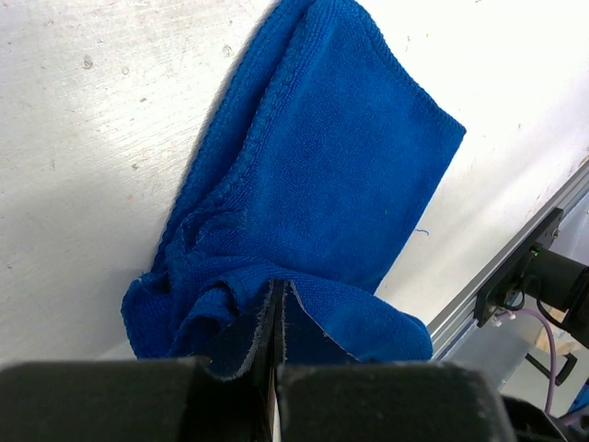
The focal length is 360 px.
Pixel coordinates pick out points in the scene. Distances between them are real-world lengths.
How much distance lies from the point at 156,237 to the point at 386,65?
0.123m

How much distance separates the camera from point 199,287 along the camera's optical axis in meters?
0.131

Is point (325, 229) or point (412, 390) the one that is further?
point (325, 229)

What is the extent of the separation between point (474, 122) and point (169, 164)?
21.3 centimetres

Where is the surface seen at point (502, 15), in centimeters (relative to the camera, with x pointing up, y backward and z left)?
(12.6, -21.4, -12.2)

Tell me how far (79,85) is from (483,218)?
1.095 ft

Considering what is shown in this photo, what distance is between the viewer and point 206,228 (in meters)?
0.133

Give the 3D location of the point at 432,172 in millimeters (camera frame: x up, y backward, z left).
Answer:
(32, -222, -82)

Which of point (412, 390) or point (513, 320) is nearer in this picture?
point (412, 390)

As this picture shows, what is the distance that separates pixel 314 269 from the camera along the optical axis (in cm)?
18.4

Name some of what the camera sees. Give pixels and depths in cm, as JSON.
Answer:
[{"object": "blue towel", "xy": [323, 176], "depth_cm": 16.7}]

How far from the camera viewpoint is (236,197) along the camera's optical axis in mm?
136

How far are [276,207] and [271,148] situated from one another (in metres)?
0.027

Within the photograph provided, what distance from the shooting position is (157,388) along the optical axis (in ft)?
0.105

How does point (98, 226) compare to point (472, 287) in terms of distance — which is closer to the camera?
point (98, 226)

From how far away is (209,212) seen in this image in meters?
0.132

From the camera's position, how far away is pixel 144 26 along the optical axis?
0.099m

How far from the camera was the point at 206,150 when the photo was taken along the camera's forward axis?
0.124m
